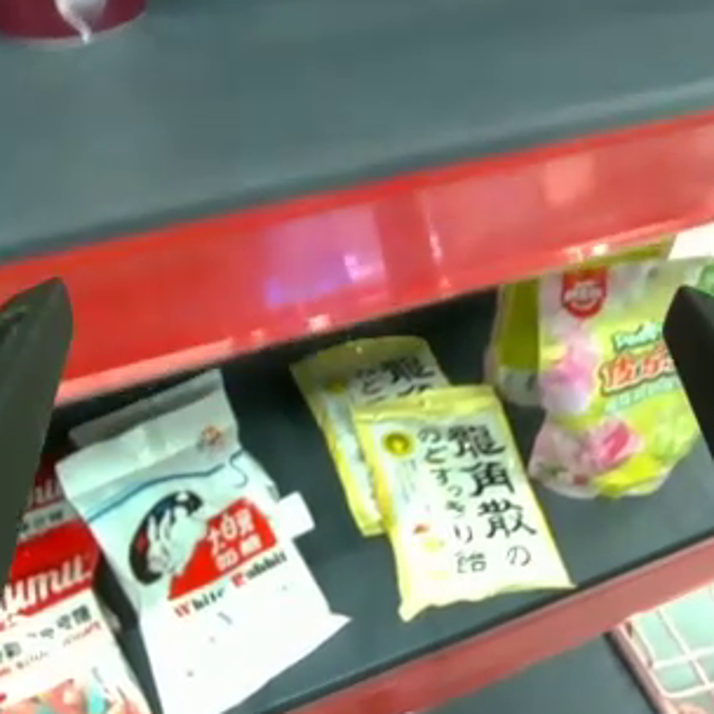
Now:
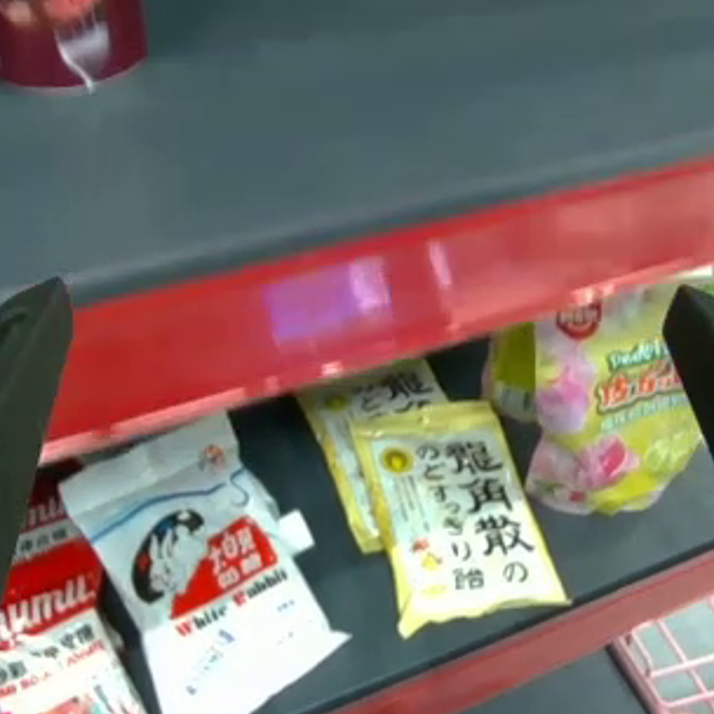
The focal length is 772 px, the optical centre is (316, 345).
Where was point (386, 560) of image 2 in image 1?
[387, 543]
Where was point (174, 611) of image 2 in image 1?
[172, 593]
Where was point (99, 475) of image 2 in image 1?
[96, 456]
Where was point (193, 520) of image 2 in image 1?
[192, 501]
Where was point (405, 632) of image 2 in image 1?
[406, 616]
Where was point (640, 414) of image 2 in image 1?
[644, 396]
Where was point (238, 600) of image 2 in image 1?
[236, 581]
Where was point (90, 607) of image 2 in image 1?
[86, 587]
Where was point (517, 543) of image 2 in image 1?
[520, 527]
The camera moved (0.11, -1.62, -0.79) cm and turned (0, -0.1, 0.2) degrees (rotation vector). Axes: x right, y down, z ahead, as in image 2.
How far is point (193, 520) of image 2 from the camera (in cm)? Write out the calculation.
In image 1: (192, 501)
Lens distortion: small
Without the rotation = (192, 501) rotated by (0, 0.1, -0.2) degrees = (194, 501)
Parallax in y = 501 − 520 = -19 px
Pixels from centre = 501 − 345 = 156 px
Depth = (focal length × move down − pixels from centre × move ahead) / parallax = (772 × (-1.62) − 156 × (-0.79)) / (-19) = (-1250.64 − (-123.24)) / (-19) = -1127.4 / (-19) = 59.3 cm
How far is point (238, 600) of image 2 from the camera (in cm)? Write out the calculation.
In image 1: (236, 581)
Lens distortion: small
Without the rotation = (236, 581) rotated by (0, 0.1, -0.2) degrees = (238, 581)
Parallax in y = 581 − 600 = -19 px
Pixels from centre = 581 − 345 = 236 px
Depth = (focal length × move down − pixels from centre × move ahead) / parallax = (772 × (-1.62) − 236 × (-0.79)) / (-19) = (-1250.64 − (-186.44)) / (-19) = -1064.2 / (-19) = 56.0 cm
